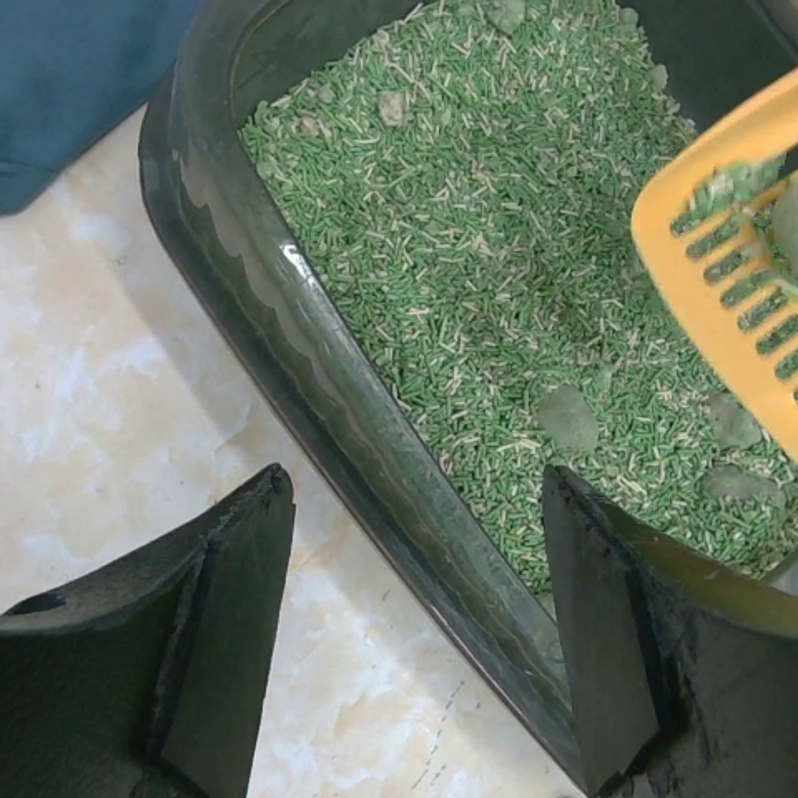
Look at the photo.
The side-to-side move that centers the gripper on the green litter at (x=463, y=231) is 2 cm to the right.
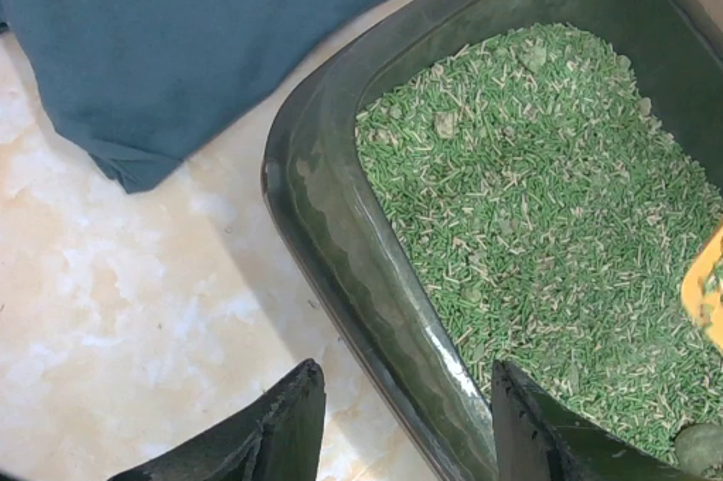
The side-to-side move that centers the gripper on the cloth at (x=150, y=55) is 13 cm to the left.
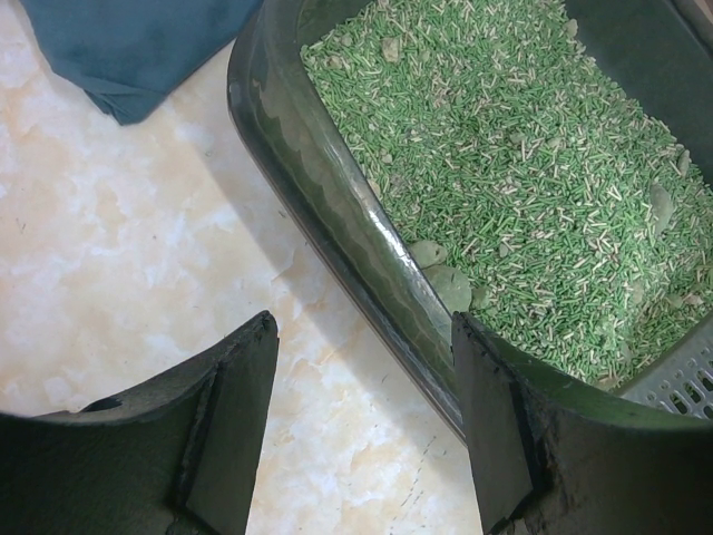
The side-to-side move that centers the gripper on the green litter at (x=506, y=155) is 9 cm to the right.
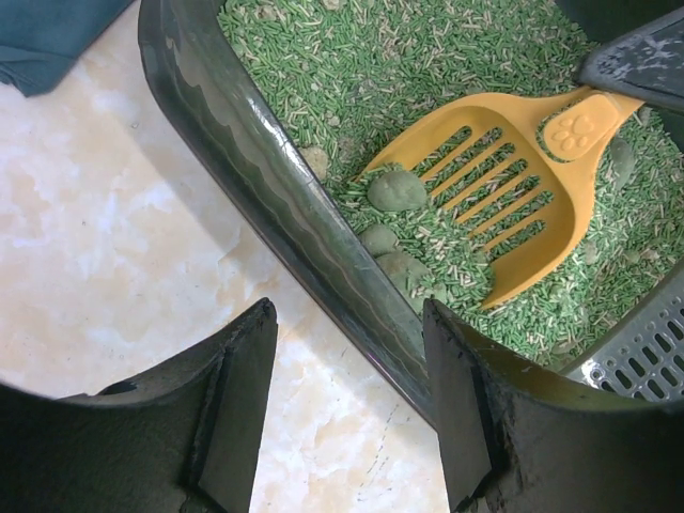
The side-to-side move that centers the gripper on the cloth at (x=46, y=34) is 16 cm to the left.
